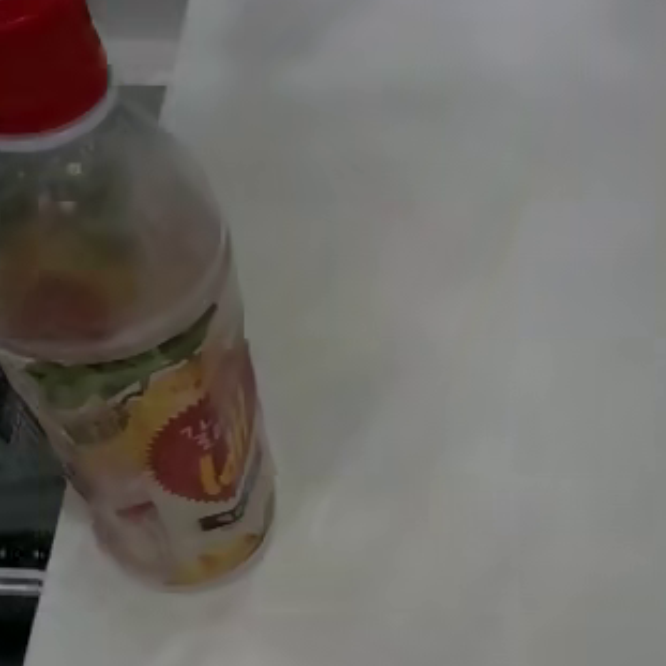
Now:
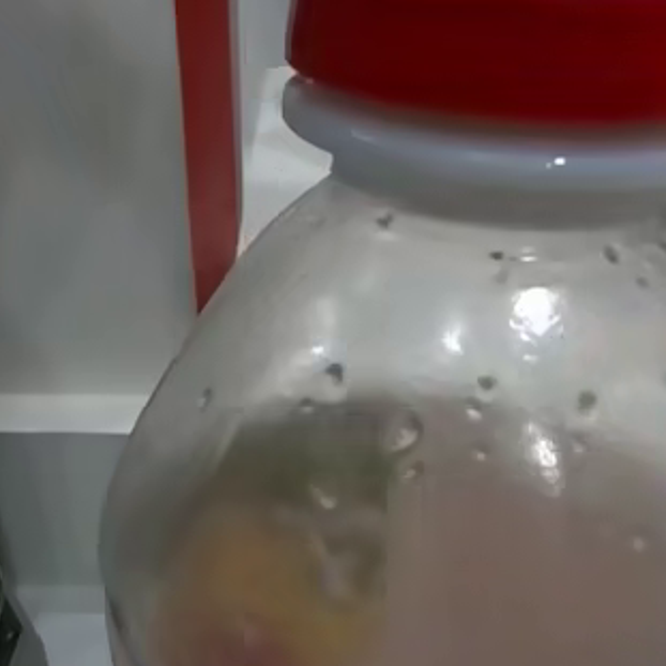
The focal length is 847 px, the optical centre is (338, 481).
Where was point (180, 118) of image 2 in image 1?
out of view
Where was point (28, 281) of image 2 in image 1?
out of view
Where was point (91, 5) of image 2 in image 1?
out of view
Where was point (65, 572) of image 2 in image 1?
hidden
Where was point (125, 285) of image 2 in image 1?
out of view
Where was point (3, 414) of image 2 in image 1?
hidden
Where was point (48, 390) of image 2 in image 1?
hidden
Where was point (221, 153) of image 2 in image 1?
out of view
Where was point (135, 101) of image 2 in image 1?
out of view
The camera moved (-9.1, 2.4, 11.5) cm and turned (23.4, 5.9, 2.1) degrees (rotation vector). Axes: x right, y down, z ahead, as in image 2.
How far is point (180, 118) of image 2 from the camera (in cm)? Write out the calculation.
Match in image 1: out of view, so can't triangulate
Depth ≈ 106.3 cm
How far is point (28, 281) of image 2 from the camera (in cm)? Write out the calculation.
Match in image 1: out of view, so can't triangulate
Depth ≈ 115.2 cm
